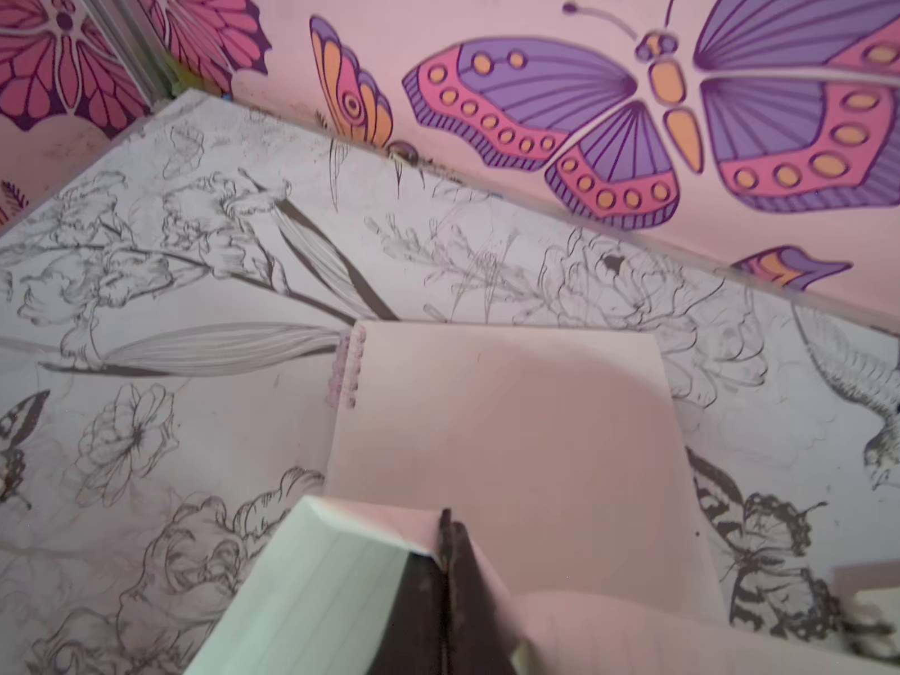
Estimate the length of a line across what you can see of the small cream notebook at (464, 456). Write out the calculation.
True size ≈ 18.7 cm
Opposite edges: (333, 443), (691, 479)
Apparent size = sqrt((691 - 333)^2 + (479 - 443)^2) = 360 px
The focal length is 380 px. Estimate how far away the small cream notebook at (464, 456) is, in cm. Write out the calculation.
Distance = focal length * true size / apparent size = 380 * 18.7 / 360 = 19.7 cm
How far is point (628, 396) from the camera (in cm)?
21.3
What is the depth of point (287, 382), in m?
0.226
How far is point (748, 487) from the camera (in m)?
0.193
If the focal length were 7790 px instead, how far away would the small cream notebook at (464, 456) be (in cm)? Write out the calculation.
Distance = focal length * true size / apparent size = 7790 * 18.7 / 360 = 404.6 cm
